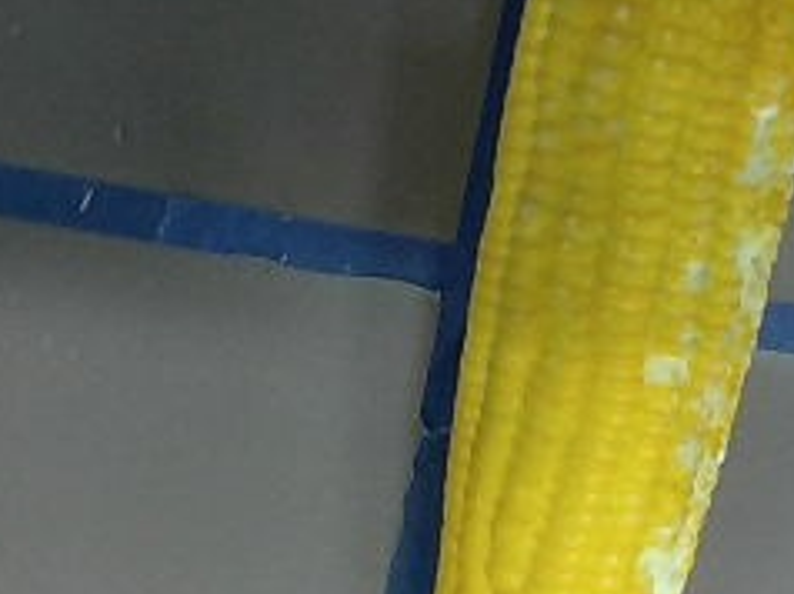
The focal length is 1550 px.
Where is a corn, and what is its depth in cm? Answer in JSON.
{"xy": [675, 18], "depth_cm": 23.5}
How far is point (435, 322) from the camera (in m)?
0.293
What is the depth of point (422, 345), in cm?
29.3
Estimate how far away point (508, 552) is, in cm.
25.6
